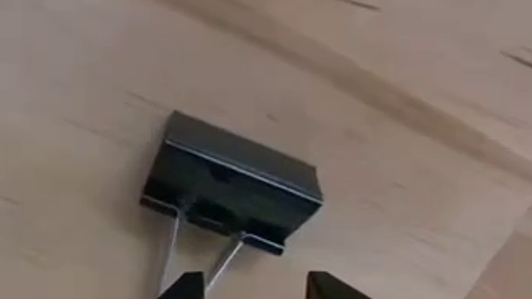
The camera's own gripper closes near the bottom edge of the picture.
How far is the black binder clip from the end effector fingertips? 23 mm
